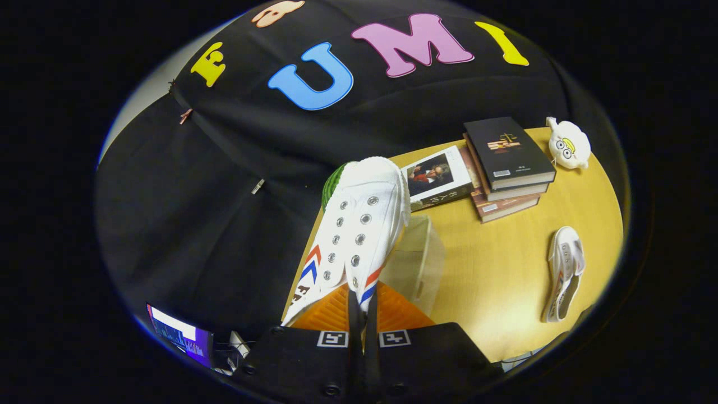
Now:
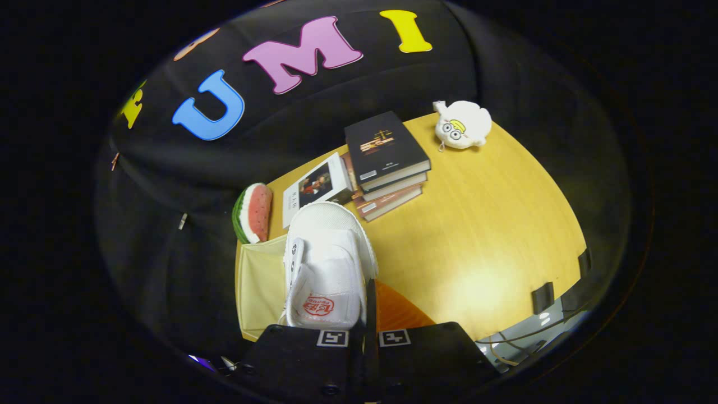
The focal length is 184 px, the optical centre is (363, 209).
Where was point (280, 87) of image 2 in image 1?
[393, 71]
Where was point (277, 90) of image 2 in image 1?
[390, 72]
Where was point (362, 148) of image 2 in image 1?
[490, 146]
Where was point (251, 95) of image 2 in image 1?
[361, 73]
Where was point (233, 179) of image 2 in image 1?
[326, 154]
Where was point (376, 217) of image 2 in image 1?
[493, 219]
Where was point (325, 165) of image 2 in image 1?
[442, 156]
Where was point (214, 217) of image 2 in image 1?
[294, 189]
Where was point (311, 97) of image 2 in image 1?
[423, 87]
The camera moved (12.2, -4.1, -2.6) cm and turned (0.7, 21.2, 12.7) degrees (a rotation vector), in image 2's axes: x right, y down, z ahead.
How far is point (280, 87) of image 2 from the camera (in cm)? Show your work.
Same point in image 1: (393, 71)
Lens distortion: too large to triangulate
Depth: about 49.8 cm
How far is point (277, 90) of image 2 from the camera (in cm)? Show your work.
Same point in image 1: (390, 72)
Lens distortion: too large to triangulate
Depth: about 50.2 cm
